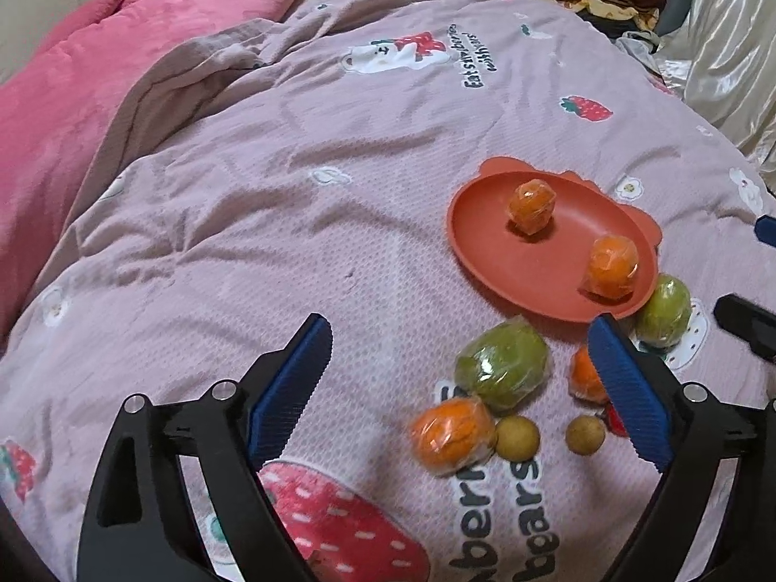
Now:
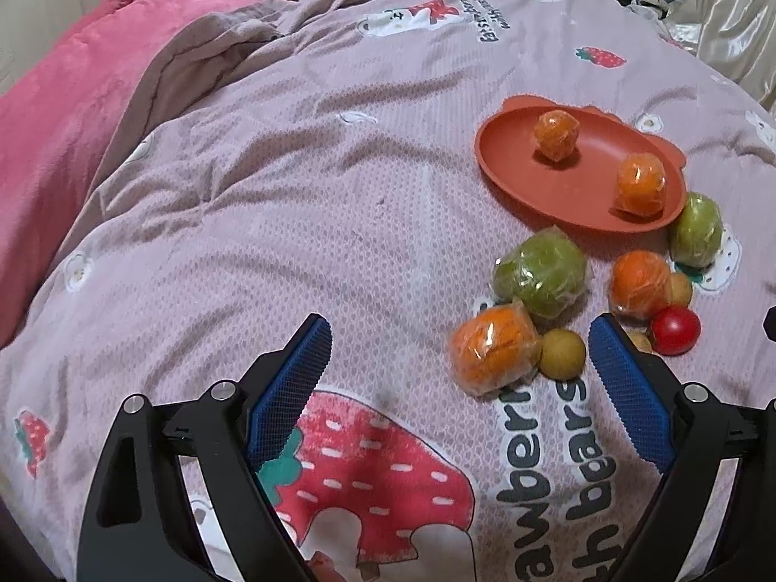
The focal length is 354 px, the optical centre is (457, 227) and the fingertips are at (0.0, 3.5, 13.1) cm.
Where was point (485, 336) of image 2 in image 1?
[442, 430]
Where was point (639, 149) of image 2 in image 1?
[615, 226]
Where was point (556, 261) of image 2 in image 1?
[517, 357]
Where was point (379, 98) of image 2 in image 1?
[355, 153]
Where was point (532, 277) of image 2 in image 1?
[492, 373]
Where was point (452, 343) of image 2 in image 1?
[412, 430]
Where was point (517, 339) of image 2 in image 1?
[472, 434]
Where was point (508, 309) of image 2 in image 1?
[465, 404]
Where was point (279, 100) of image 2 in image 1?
[254, 145]
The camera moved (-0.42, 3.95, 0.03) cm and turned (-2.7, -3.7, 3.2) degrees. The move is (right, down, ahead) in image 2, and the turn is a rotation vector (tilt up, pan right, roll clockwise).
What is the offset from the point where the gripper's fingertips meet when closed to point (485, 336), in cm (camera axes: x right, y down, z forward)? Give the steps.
Same point in image 1: (442, 430)
Lens distortion: too large to triangulate
Estimated depth ≈ 14.6 cm
Right of the camera ≈ 1.2 cm
Down from the camera ≈ 4.7 cm
Offset = (right, down, depth) − fingertips = (1.2, 4.7, 14.6) − (0.0, 3.5, 13.1) = (1.2, 1.2, 1.5) cm
Would closing now pinch that exact spot? maybe
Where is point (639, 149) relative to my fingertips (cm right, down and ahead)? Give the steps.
Same point in image 1: (615, 226)
Lens distortion: too large to triangulate
Estimated depth ≈ 25.7 cm
Right of the camera ≈ 14.8 cm
Down from the camera ≈ -6.3 cm
Offset = (right, down, depth) − fingertips = (14.8, -6.3, 25.7) − (0.0, 3.5, 13.1) = (14.8, -9.8, 12.6) cm
Would closing now pinch that exact spot? no
